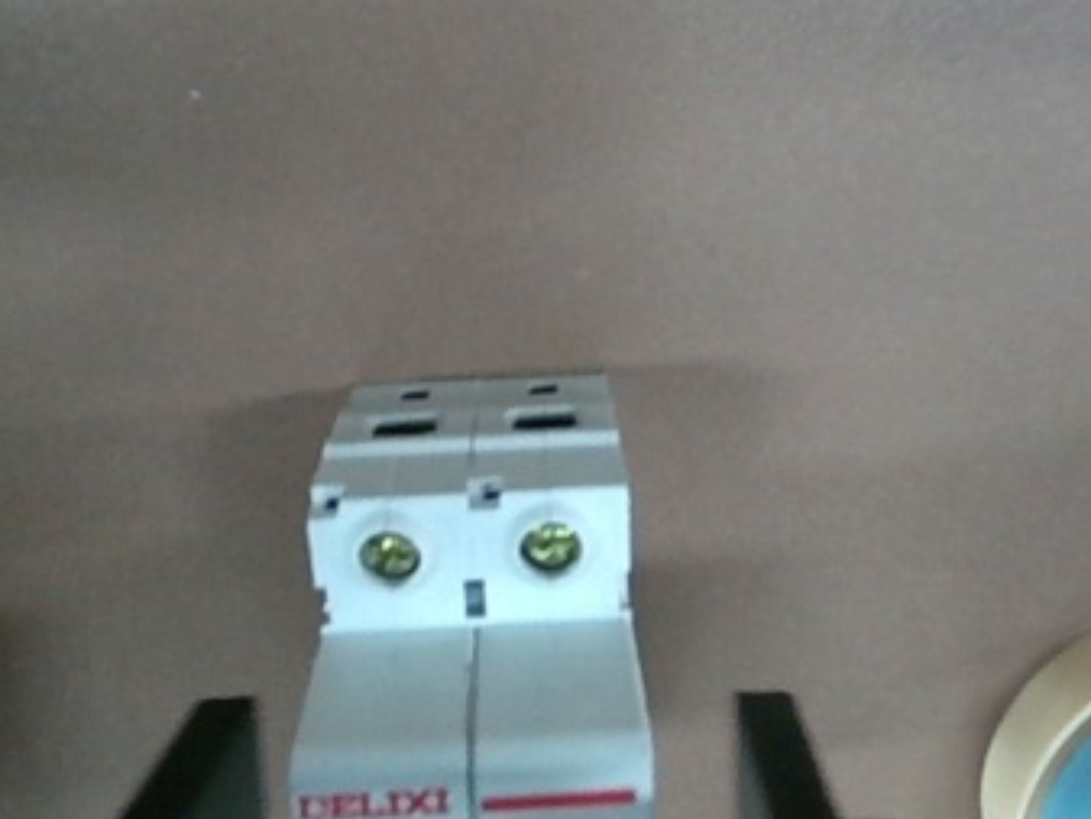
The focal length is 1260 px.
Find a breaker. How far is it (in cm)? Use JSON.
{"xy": [477, 810], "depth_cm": 12.2}
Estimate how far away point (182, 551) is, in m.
0.183
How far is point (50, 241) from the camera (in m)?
0.169
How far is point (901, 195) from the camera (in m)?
0.171
